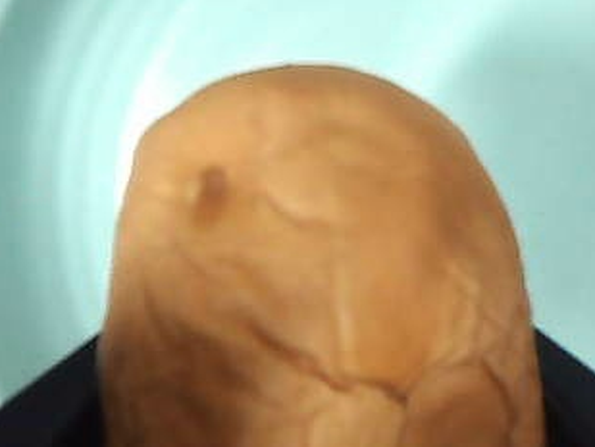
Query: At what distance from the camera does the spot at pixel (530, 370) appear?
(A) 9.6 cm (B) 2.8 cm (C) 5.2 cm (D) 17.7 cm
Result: A
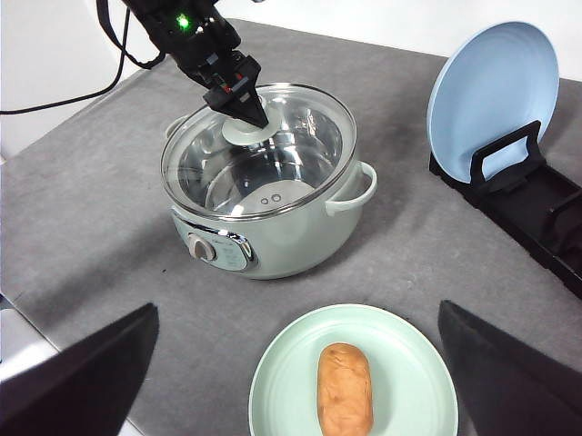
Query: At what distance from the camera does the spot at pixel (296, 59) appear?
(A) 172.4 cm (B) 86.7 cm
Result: B
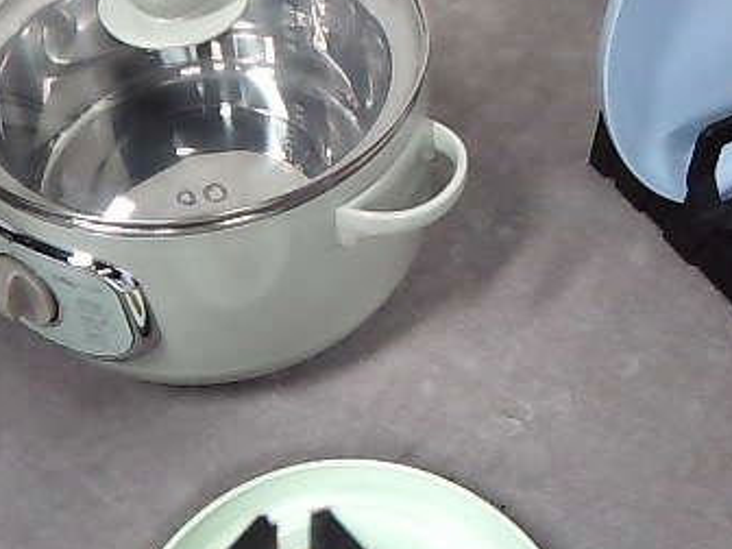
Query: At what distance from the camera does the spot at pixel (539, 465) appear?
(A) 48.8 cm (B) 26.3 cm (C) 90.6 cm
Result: A
